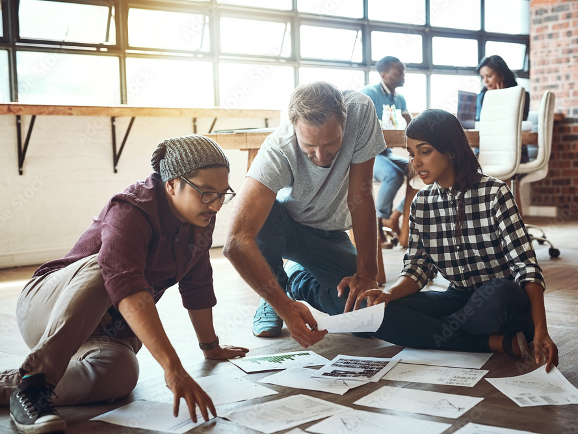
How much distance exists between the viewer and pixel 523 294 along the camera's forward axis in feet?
5.57

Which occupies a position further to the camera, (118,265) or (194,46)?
(194,46)

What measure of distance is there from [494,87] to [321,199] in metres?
2.98

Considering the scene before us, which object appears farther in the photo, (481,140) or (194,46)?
(194,46)

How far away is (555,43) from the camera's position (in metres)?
6.95

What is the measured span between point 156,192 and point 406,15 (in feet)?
18.2

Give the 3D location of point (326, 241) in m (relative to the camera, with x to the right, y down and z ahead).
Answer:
(0.14, 0.09, 2.29)

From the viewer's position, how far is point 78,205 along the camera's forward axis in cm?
445

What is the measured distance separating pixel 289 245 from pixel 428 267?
0.55 m

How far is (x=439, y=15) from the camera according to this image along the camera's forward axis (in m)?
6.70

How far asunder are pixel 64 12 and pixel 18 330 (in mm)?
2829

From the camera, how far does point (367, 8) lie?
610 cm

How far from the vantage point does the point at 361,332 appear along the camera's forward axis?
218 centimetres

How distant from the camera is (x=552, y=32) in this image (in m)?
6.96

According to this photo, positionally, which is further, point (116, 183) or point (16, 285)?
point (116, 183)

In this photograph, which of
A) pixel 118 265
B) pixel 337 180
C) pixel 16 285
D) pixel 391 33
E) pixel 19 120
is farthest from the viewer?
pixel 391 33

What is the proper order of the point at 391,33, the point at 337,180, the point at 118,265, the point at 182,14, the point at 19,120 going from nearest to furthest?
the point at 118,265 → the point at 337,180 → the point at 19,120 → the point at 182,14 → the point at 391,33

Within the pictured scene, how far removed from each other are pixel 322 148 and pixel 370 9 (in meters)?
4.80

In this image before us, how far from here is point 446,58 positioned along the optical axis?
6.75 metres

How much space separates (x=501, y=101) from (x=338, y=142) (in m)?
2.60

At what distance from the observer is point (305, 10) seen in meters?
5.66

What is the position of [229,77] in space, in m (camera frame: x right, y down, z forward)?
(-0.51, -1.20, 5.26)

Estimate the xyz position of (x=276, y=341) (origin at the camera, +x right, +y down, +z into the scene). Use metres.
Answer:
(-0.04, 0.44, 2.16)
